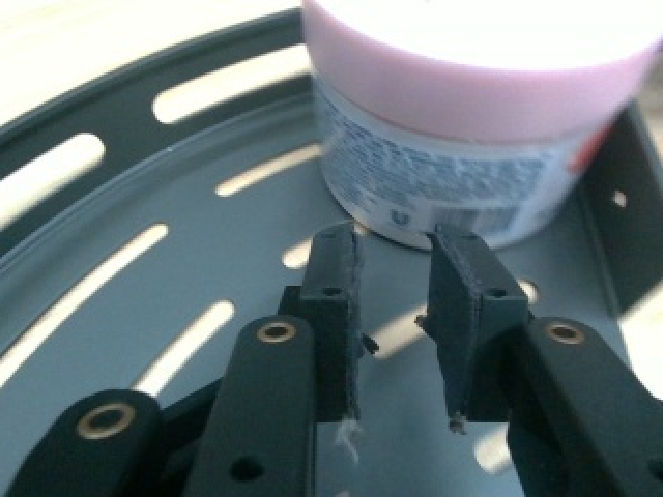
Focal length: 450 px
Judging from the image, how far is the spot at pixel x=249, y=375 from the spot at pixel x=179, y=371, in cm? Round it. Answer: It's about 8 centimeters.
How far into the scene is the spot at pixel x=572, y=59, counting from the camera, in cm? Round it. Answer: I'd say 9 centimeters.
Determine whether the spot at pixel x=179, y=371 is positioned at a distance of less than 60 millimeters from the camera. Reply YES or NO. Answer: NO.
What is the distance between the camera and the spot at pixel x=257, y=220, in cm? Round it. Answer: It's 16 centimeters away.
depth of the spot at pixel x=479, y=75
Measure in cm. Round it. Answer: Looks like 9 centimeters.
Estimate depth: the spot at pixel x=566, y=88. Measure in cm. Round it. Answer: I'd say 9 centimeters.
